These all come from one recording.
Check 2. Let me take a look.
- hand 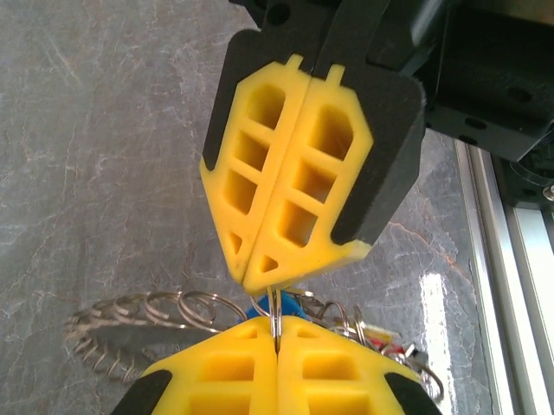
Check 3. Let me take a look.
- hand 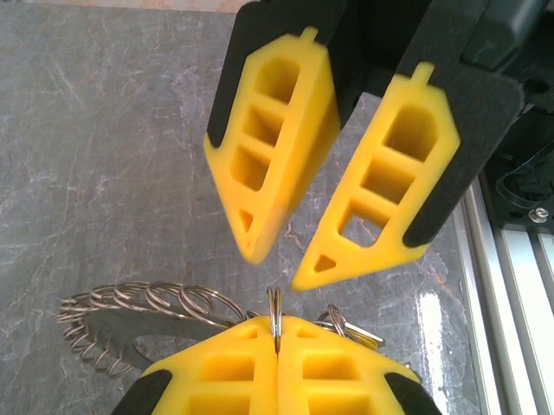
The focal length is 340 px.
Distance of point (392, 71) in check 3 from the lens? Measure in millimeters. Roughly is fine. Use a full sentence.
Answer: Along the camera's viewing axis, point (392, 71) in check 3 is 112 mm out.
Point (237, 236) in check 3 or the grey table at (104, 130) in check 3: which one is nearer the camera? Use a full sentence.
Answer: Between point (237, 236) in check 3 and the grey table at (104, 130) in check 3, the one closer to the camera is point (237, 236) in check 3.
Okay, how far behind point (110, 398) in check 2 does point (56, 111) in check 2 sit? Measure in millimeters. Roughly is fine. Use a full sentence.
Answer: The difference in camera distance, point (56, 111) in check 2 minus point (110, 398) in check 2, is 148 mm.
